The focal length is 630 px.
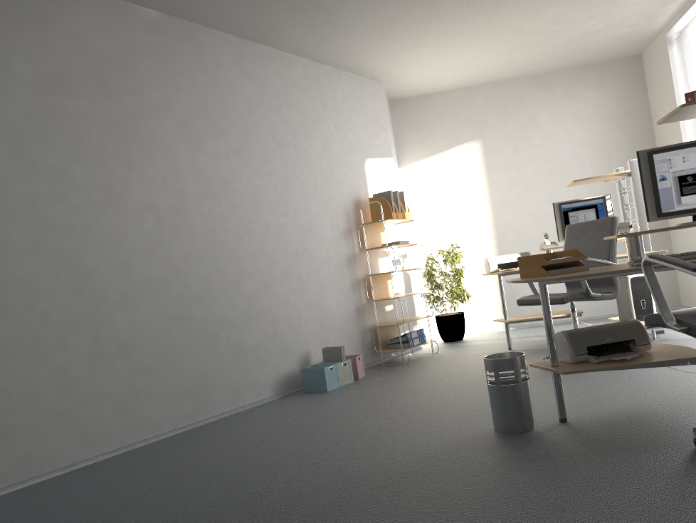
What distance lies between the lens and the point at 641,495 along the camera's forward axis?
2.12 metres

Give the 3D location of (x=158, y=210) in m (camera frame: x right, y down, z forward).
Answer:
(-1.31, -0.35, 4.38)

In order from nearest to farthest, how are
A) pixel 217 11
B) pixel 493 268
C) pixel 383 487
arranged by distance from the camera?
1. pixel 383 487
2. pixel 217 11
3. pixel 493 268

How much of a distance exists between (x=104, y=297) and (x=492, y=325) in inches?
195

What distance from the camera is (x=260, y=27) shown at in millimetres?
5133

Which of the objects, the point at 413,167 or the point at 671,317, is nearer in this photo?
the point at 671,317

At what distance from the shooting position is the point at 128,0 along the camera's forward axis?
438 centimetres

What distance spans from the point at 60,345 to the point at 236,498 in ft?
5.39

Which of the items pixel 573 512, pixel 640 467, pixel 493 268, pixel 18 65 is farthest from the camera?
pixel 493 268

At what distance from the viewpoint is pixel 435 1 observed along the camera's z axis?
16.7 ft

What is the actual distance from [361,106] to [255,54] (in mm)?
1576

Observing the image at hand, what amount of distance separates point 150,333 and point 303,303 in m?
1.59

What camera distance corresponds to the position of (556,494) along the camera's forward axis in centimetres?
224

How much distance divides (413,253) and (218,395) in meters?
3.80

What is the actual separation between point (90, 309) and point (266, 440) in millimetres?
1349

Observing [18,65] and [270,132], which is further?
[270,132]

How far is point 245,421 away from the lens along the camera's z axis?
4321 mm

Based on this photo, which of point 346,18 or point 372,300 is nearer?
point 346,18

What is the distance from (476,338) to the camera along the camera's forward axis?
7203 millimetres

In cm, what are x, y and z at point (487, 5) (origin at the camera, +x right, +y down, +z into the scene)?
(118, -217, 534)

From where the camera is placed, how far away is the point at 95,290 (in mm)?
3913

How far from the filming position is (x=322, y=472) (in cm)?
289

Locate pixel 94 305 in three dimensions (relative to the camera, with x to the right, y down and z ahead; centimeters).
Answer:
(-157, 27, 390)
